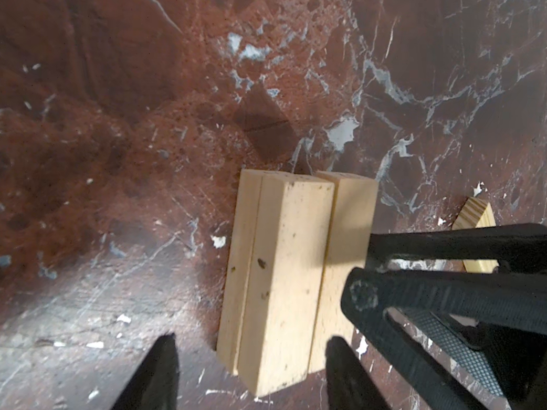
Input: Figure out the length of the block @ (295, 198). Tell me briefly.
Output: The longest visible dimension of the block @ (295, 198) is 8 cm.
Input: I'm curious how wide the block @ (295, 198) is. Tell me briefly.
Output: The real-world width of the block @ (295, 198) is close to 3 cm.
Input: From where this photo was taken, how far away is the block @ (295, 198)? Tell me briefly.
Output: Looking through the camera, the block @ (295, 198) is about 12 cm away.
